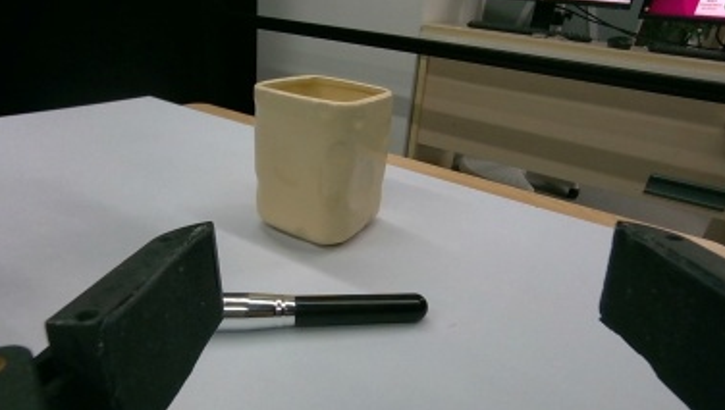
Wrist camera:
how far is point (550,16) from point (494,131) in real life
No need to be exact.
about 25 in
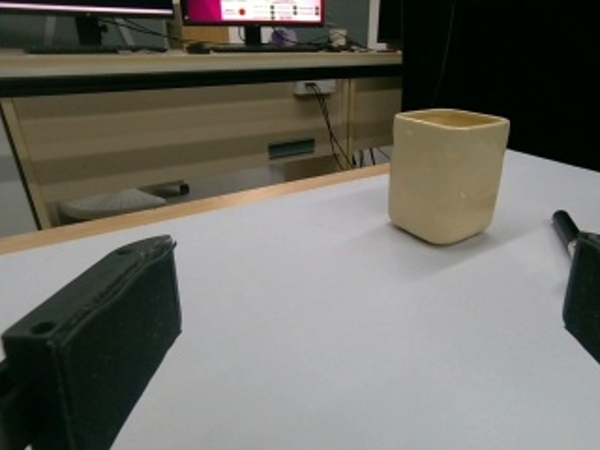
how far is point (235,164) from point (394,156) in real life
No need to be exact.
about 50 in
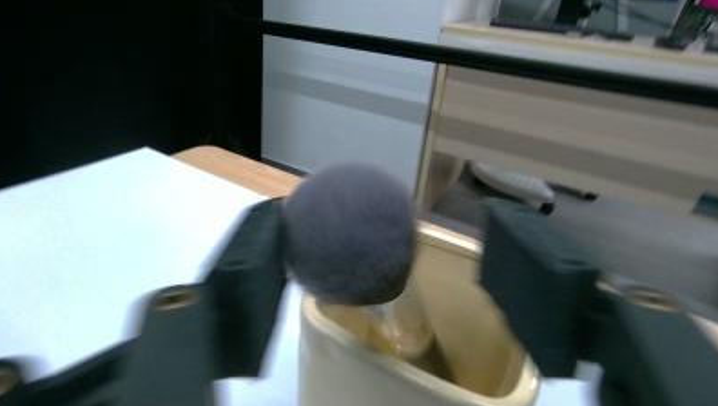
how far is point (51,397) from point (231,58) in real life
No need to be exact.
about 61 in
